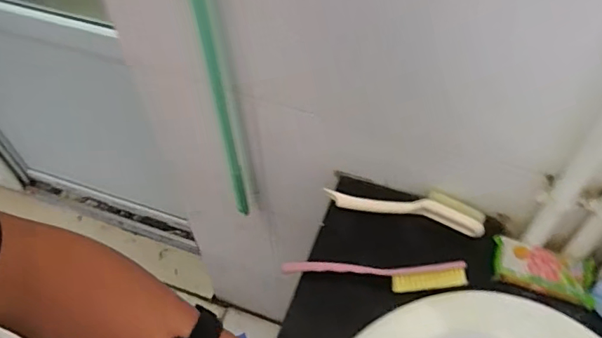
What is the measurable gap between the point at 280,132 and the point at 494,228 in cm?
33.8

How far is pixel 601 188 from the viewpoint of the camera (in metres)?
0.582

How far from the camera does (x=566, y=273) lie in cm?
62.0

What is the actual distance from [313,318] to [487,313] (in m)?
0.210

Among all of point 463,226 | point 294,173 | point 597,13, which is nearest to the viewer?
point 597,13

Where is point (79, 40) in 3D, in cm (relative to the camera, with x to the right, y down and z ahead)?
(-42.4, -24.7, 96.2)

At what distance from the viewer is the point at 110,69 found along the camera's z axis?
1318 mm

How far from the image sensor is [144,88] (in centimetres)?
136.2

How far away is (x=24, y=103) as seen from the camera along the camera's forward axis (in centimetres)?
136.0

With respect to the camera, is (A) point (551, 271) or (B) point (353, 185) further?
(B) point (353, 185)

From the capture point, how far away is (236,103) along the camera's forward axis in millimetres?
773

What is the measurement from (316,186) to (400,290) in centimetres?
26.2

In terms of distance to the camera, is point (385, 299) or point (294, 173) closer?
point (385, 299)

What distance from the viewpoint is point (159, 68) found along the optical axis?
4.309ft

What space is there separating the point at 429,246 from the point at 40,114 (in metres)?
1.164

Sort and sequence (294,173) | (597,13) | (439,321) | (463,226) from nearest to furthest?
(597,13)
(439,321)
(463,226)
(294,173)

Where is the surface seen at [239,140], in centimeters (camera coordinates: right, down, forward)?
(-10.1, -4.7, 82.2)

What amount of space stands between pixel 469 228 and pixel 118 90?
104.5 centimetres

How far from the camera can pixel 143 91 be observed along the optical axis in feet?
4.482

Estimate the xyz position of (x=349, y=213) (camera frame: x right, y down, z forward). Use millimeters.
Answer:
(67, 62, 702)

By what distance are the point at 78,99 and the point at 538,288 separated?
1.226m

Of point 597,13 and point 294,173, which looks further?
point 294,173

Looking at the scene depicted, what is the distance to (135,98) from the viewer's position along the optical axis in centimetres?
137.7
